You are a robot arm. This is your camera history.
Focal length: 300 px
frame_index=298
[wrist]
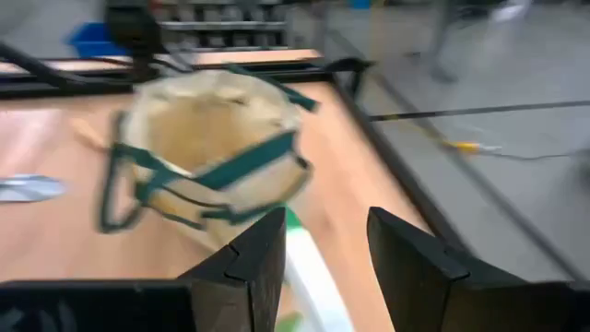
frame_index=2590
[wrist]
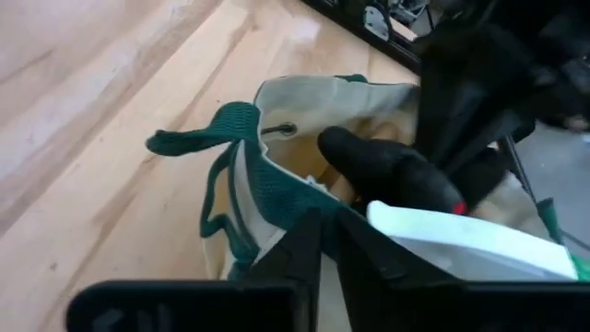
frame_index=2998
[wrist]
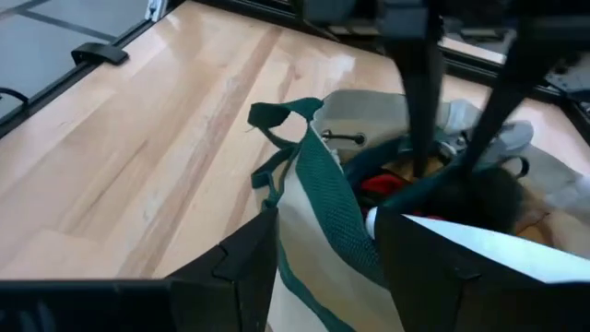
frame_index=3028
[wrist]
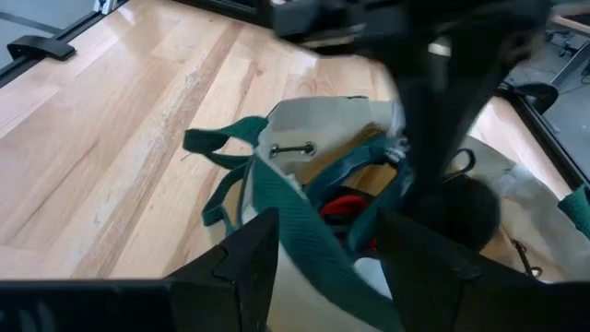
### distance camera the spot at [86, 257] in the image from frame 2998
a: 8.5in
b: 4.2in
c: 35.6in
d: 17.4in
a

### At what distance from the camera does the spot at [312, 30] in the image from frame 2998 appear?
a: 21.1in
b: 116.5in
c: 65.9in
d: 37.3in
a

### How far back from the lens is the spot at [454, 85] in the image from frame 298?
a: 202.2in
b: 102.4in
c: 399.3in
b

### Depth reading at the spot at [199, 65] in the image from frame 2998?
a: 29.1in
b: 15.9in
b

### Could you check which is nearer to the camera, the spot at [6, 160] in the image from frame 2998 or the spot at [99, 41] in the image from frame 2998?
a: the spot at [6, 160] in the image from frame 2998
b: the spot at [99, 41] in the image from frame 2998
a

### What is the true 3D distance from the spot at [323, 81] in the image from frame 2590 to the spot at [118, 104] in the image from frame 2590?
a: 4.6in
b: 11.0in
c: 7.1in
c

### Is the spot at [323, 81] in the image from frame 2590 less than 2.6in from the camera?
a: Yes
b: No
b

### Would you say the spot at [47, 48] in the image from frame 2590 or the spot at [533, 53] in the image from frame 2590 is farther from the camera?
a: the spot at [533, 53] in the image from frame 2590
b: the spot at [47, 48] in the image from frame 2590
b

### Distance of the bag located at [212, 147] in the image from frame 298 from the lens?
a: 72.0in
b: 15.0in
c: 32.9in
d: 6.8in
b

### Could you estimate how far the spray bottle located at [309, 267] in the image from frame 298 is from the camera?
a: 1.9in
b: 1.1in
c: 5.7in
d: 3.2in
c

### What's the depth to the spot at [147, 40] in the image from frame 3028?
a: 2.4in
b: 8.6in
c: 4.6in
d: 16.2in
d

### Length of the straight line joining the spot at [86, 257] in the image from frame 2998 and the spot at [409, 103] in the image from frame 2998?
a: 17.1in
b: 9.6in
b

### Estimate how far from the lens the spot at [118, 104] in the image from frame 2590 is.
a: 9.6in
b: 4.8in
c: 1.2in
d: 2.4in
a

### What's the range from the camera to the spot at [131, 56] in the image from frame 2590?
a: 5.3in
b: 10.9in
b

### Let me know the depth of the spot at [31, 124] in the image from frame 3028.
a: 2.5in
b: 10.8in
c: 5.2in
b

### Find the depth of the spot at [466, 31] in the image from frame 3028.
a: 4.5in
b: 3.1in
a

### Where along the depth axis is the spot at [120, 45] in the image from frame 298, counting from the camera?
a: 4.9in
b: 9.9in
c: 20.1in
c

